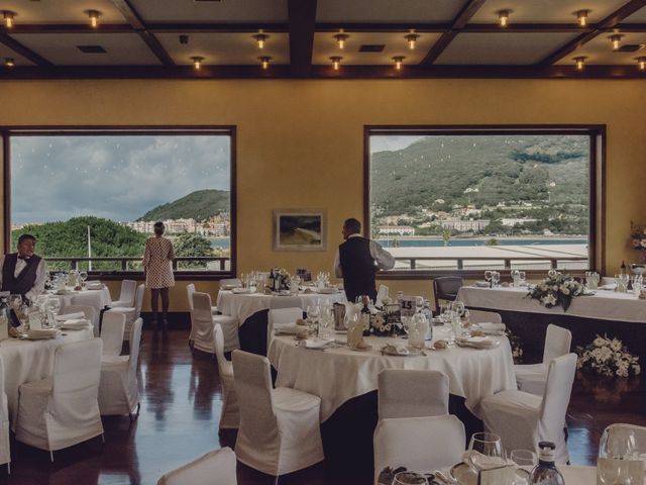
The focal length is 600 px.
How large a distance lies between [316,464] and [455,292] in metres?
5.11

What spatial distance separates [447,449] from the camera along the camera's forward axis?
96.5 inches

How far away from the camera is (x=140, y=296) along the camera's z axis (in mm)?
8969

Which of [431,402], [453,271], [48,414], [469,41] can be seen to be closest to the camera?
[431,402]

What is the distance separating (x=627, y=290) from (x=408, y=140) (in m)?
4.64

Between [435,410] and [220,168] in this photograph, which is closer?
[435,410]

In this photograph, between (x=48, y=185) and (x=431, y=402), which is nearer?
(x=431, y=402)

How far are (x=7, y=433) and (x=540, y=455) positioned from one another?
148 inches

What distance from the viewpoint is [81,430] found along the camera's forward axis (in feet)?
14.8

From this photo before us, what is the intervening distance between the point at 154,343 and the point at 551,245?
7082 mm

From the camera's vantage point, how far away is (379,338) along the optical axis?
4.60m

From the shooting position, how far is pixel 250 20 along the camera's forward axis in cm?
788

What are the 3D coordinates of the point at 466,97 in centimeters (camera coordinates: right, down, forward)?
(244, -246, 1023)

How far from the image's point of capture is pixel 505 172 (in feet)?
36.2

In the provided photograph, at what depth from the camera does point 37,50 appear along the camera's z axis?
29.7ft

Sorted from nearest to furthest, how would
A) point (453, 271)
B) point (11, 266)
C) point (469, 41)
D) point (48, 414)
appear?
point (48, 414), point (11, 266), point (469, 41), point (453, 271)

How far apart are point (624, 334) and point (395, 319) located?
3.70 m

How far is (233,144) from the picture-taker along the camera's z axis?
33.6ft

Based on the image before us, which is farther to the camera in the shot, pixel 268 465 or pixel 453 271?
pixel 453 271

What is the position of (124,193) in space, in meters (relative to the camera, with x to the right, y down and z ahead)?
(-3.87, -0.96, 11.77)

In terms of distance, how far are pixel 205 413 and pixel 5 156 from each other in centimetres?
736

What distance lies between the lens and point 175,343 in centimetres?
874

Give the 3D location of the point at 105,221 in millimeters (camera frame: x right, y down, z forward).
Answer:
(-4163, -396, 11531)
